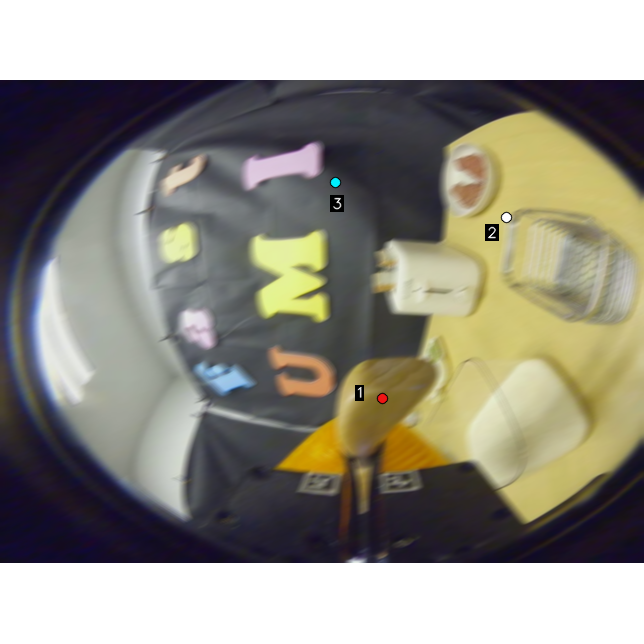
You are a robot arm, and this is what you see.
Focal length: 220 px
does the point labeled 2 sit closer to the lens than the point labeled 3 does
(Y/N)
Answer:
Y
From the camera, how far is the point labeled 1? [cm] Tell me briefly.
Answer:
7.9 cm from the camera.
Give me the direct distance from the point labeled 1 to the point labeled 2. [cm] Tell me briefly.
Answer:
Roughly 38.9 cm.
